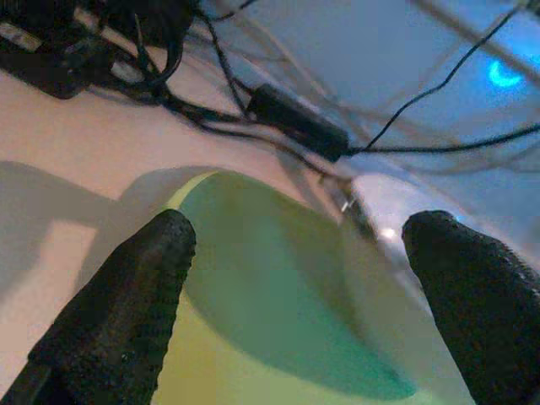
(1) Camera distance of point (x=252, y=207)?
[A] 15.2 cm
[B] 21.9 cm
[C] 10.6 cm
[D] 31.5 cm
Solution: B
(2) Which would the camera see as farther away: point (x=348, y=201) or point (x=436, y=94)?
[A] point (x=436, y=94)
[B] point (x=348, y=201)
Solution: A
(3) For point (x=148, y=238) and point (x=244, y=180), which is farther from the camera?
[A] point (x=148, y=238)
[B] point (x=244, y=180)
Solution: B
(4) Which is nearer in depth, point (x=396, y=102) or point (x=46, y=262)?
[A] point (x=396, y=102)
[B] point (x=46, y=262)
Solution: B
(5) What's the 3D distance point (x=148, y=238) to point (x=436, y=94)?
[A] 17.1 cm
[B] 26.1 cm
[C] 39.8 cm
Solution: C
(6) How far is point (x=46, y=262) located from point (x=348, y=201)?
[A] 13.6 cm
[B] 27.3 cm
Solution: A
(7) Between point (x=244, y=180) and point (x=252, y=207), what's the distance?
[A] 2.2 cm
[B] 3.2 cm
Solution: A
